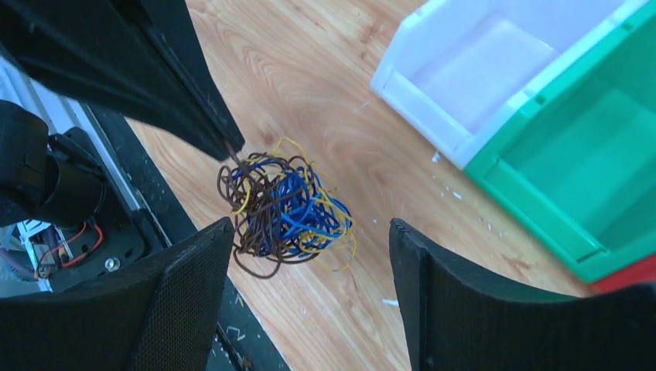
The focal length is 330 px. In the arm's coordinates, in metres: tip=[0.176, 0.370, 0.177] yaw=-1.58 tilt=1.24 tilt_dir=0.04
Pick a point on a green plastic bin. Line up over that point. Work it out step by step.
Green plastic bin: pixel (563, 166)
Going straight down, the gripper lands at: (348, 270)
Error right in the image: about 0.195 m
Error up in the image: about 0.085 m
Image right, in the arm's axes = (cos(yaw), sin(yaw)) = (cos(-1.58), sin(-1.58)) = (-0.009, -1.000)
Image up, in the arm's axes = (-sin(yaw), cos(yaw)) = (1.000, -0.009)
Move = error right * image right + error up * image up = 0.195 * (-0.009, -1.000) + 0.085 * (1.000, -0.009) = (0.083, -0.196) m
Target = tip + move = (0.176, 0.370) + (0.083, -0.196) = (0.259, 0.174) m
Distance to move = sqrt(0.083^2 + (-0.196)^2) = 0.213 m
Lined up to begin with (within 0.02 m)? 0.213 >= 0.02, so no
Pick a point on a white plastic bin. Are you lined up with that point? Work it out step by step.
White plastic bin: pixel (476, 53)
Going straight down, the gripper lands at: (348, 270)
Error right in the image: about 0.142 m
Error up in the image: about 0.216 m
Image right, in the arm's axes = (cos(yaw), sin(yaw)) = (cos(-1.58), sin(-1.58)) = (-0.009, -1.000)
Image up, in the arm's axes = (-sin(yaw), cos(yaw)) = (1.000, -0.009)
Move = error right * image right + error up * image up = 0.142 * (-0.009, -1.000) + 0.216 * (1.000, -0.009) = (0.215, -0.144) m
Target = tip + move = (0.176, 0.370) + (0.215, -0.144) = (0.391, 0.226) m
Distance to move = sqrt(0.215^2 + (-0.144)^2) = 0.259 m
Lined up (within 0.02 m)? 0.259 >= 0.02, so no
